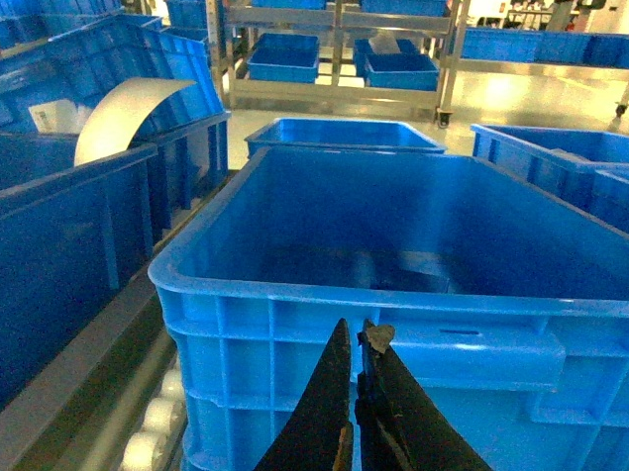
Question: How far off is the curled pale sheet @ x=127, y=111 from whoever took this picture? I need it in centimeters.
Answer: about 52.2 centimeters

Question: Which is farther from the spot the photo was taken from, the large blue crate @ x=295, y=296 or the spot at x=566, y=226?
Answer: the spot at x=566, y=226

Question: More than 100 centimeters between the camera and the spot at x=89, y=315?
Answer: no

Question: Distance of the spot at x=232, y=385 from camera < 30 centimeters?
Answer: yes

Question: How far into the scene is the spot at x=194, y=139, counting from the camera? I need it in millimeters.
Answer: about 774 millimeters

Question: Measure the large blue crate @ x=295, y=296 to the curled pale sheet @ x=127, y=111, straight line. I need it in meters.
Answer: about 0.451 meters

